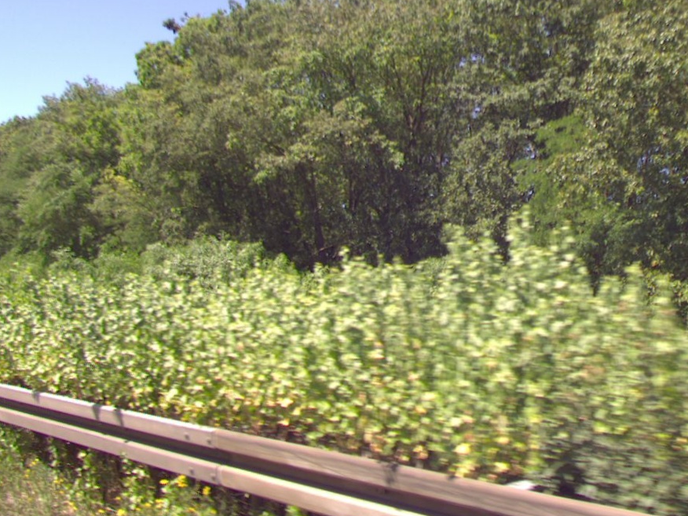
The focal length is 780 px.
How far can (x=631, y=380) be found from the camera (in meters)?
2.77

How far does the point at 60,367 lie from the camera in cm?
926

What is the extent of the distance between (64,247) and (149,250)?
8552 millimetres

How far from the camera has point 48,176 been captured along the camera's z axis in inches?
3171

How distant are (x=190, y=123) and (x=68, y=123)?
32234mm

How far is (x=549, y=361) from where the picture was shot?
3.21 m

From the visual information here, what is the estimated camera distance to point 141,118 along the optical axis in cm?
5830

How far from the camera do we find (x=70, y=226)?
212 ft

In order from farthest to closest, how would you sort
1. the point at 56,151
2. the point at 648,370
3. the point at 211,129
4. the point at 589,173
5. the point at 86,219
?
1. the point at 56,151
2. the point at 86,219
3. the point at 211,129
4. the point at 589,173
5. the point at 648,370

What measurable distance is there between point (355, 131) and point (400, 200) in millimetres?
6109

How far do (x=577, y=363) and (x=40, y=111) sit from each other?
8810 centimetres

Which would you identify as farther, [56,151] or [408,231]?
[56,151]

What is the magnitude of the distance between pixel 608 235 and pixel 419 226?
1522 centimetres

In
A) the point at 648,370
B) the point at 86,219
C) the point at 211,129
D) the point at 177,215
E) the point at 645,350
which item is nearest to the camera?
the point at 645,350

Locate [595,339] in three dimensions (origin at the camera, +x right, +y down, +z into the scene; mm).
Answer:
(1048, 330, 3153)

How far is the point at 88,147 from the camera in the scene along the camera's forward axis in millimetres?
81332

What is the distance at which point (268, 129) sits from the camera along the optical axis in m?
47.4

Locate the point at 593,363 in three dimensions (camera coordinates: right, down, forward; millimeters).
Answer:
(967, 397, 2932)

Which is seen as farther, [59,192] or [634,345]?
[59,192]

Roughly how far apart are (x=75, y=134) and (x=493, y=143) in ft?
182

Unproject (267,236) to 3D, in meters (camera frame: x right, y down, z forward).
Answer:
(-5.27, -1.50, 57.10)

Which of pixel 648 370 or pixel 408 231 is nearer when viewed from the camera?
pixel 648 370

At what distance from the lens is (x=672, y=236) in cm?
3173
